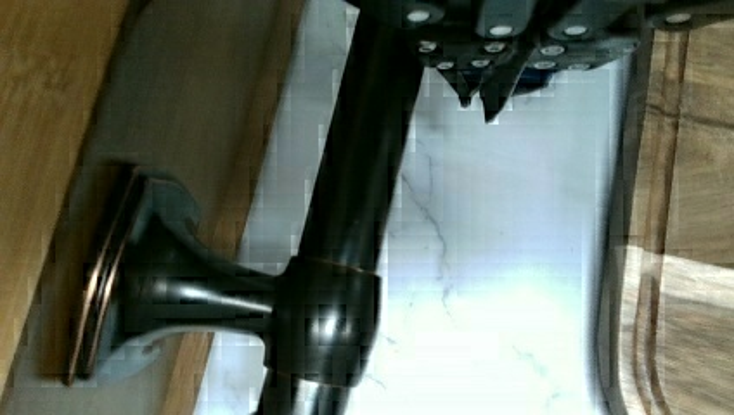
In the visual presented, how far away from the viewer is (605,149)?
22.6 cm

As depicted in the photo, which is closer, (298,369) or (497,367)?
(298,369)

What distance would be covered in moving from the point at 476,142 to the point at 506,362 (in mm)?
90

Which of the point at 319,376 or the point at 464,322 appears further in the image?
the point at 464,322

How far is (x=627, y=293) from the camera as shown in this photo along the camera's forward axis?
200 millimetres

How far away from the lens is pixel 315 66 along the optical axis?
0.749 feet

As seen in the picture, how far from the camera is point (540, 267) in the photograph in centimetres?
21.7

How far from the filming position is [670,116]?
0.214m

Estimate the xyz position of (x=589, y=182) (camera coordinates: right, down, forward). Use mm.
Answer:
(89, -8, 223)

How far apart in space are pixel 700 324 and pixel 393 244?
12.0 centimetres

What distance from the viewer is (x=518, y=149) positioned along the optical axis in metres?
0.225

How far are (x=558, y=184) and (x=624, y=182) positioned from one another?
2.5 cm

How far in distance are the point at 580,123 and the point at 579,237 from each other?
4.9cm

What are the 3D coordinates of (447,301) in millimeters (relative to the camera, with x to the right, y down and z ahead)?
(29, 40, 213)

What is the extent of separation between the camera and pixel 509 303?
214 millimetres

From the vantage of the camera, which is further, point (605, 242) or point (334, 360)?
point (605, 242)

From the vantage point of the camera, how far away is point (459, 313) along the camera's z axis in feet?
0.698

